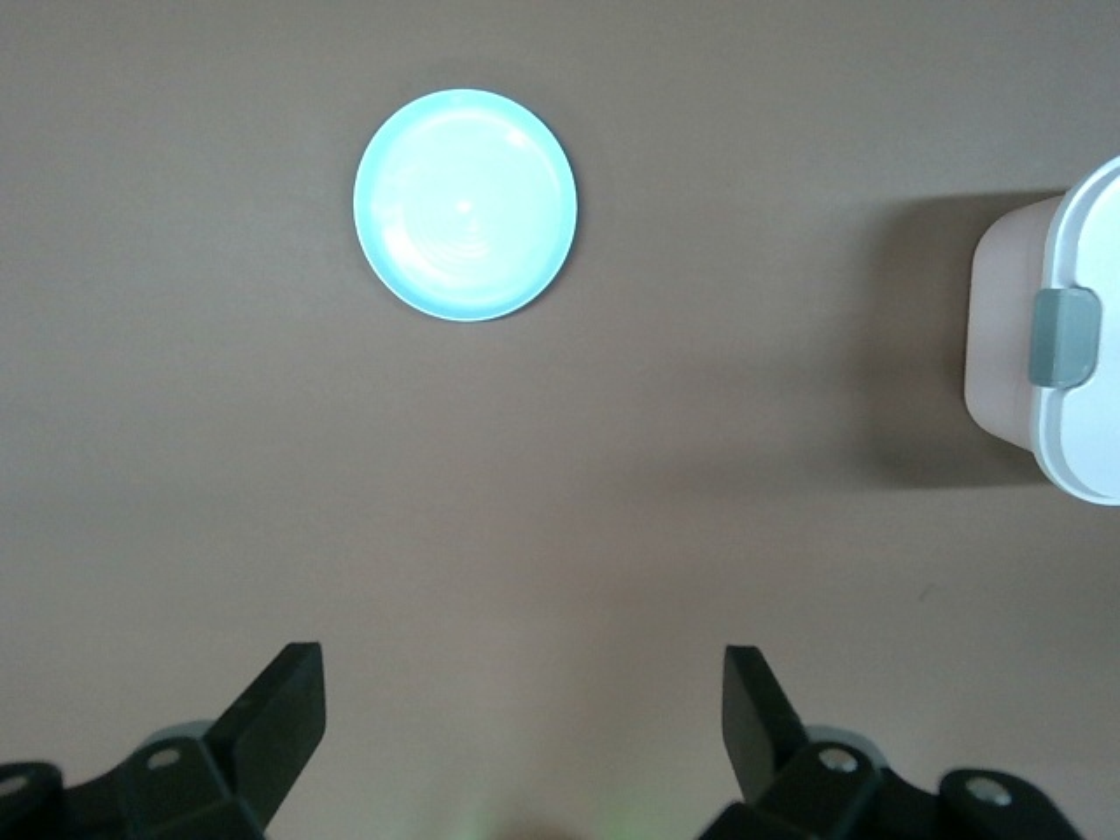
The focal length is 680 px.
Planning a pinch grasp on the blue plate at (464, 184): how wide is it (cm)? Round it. 19 centimeters.
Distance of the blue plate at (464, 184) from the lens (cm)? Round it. 57 centimeters.
